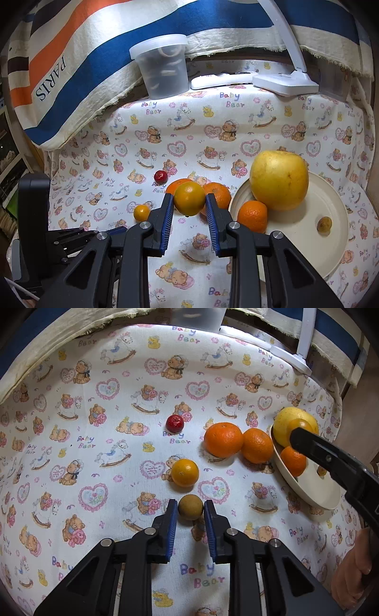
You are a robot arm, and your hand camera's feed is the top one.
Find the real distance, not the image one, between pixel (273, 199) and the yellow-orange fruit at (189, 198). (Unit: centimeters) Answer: about 10 cm
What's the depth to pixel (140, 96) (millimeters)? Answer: about 283 mm
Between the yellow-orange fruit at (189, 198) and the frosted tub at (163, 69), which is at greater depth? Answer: the frosted tub
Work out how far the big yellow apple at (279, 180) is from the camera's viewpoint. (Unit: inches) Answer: about 5 in
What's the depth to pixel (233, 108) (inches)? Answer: about 8 in
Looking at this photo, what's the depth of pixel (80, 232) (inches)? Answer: about 5 in
